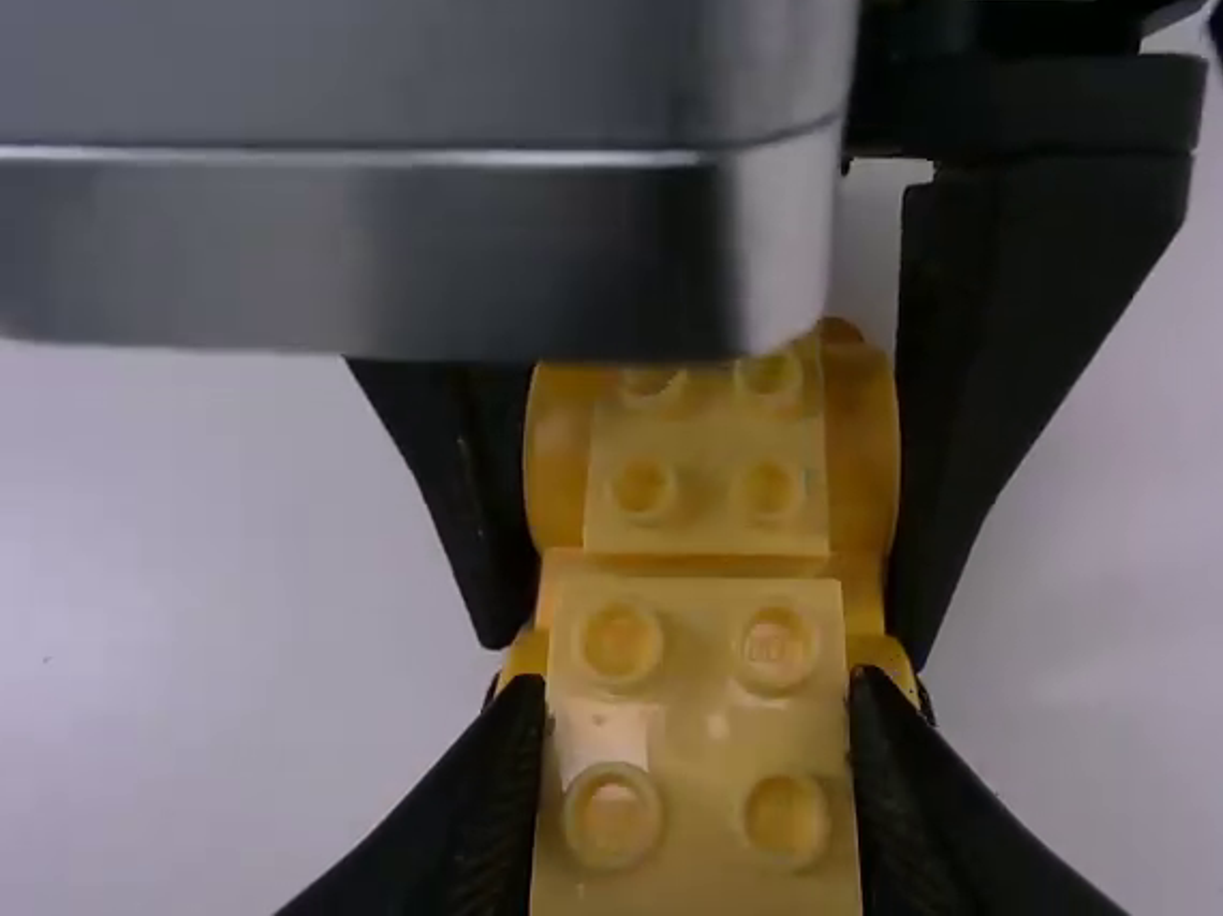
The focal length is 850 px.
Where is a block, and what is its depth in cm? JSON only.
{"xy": [698, 788], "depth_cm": 8.3}
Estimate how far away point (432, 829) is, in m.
0.06
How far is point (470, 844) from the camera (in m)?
0.07
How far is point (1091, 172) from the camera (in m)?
0.08
